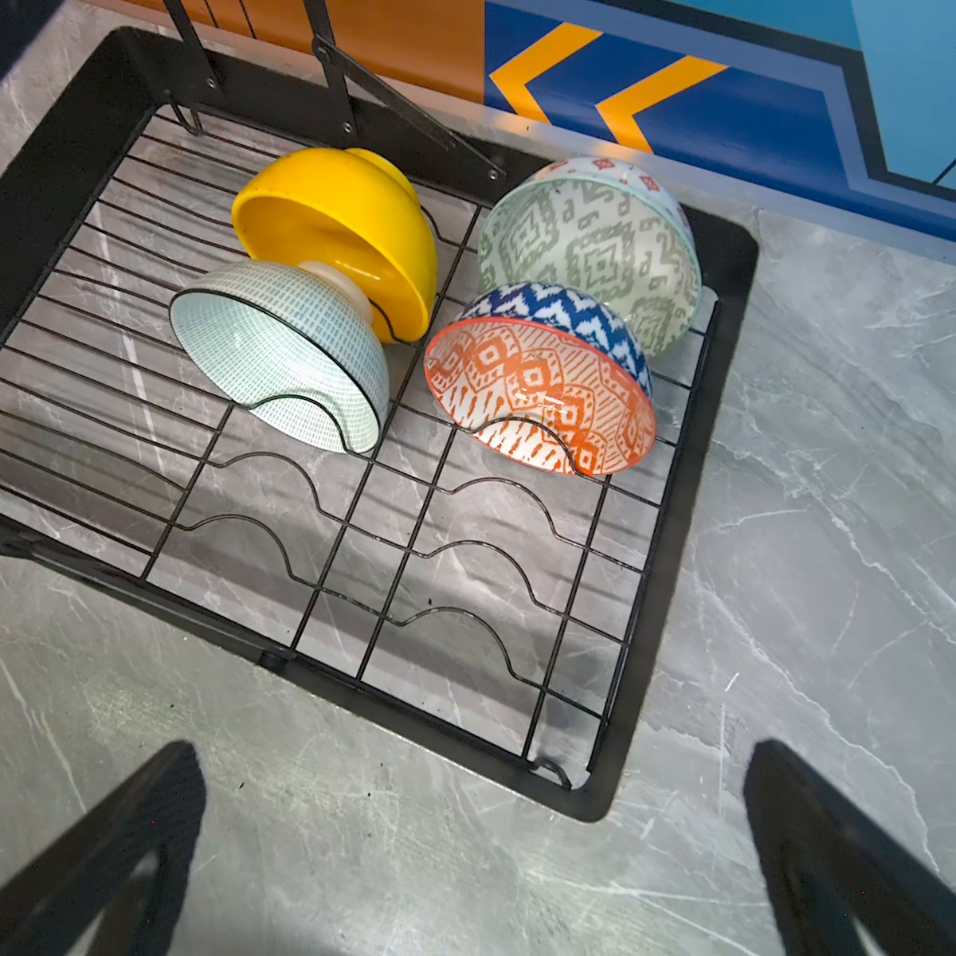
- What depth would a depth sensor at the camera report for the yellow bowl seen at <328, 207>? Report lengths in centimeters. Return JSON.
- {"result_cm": 23.9}
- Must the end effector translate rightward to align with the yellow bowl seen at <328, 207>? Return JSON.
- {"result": false}
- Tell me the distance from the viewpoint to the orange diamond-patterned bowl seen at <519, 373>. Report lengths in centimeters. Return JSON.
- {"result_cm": 31.2}
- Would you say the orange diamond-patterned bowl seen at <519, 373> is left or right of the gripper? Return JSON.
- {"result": "right"}
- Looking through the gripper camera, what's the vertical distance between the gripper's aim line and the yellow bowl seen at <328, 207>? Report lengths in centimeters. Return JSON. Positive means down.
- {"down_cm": -7.5}
